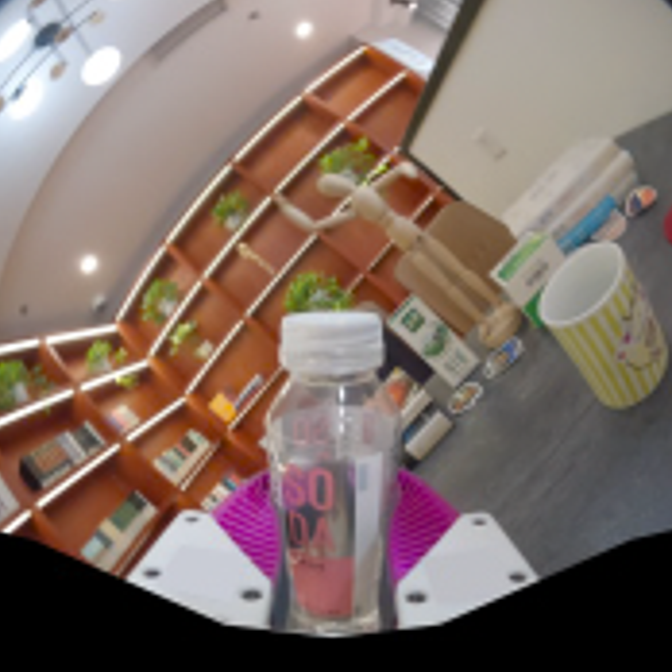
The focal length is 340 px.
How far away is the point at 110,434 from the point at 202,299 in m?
1.33

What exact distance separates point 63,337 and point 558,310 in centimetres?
277.5

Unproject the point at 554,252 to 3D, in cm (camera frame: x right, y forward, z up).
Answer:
(25.1, 31.9, 9.4)

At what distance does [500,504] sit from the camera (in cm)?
22.5

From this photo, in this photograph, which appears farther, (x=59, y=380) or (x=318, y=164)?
(x=318, y=164)

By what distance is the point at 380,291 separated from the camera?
2.49 metres

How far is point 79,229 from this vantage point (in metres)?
1.69

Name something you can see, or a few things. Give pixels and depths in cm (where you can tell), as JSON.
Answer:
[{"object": "clear plastic bottle", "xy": [334, 480]}, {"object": "yellow-green patterned paper cup", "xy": [604, 318], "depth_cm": 14.7}]

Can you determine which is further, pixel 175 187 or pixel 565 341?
pixel 175 187

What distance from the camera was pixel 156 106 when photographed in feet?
4.76

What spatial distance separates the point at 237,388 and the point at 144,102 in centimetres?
227.7

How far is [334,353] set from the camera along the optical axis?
96mm

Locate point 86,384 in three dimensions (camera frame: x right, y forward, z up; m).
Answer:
(-1.698, 1.817, -0.338)

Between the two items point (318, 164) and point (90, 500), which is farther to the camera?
point (318, 164)

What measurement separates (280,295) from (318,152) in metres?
1.17

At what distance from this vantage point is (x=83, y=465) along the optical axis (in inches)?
52.84

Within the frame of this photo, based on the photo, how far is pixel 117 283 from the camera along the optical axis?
242.0 cm

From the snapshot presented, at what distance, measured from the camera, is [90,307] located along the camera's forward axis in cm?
229.1
